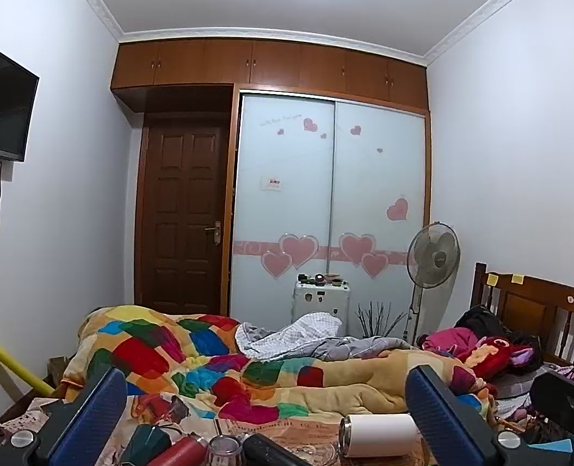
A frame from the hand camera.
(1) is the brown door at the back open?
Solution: no, it's closed
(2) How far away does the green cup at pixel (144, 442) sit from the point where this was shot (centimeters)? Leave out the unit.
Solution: 44
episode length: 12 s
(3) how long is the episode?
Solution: The episode is 12 s long.
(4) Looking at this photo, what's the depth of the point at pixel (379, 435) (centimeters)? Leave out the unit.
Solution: 50
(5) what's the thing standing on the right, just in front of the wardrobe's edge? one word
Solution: fan
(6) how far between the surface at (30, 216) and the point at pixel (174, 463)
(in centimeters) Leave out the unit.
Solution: 161
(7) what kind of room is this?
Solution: a bedroom
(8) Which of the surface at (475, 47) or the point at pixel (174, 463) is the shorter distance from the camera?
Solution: point at pixel (174, 463)
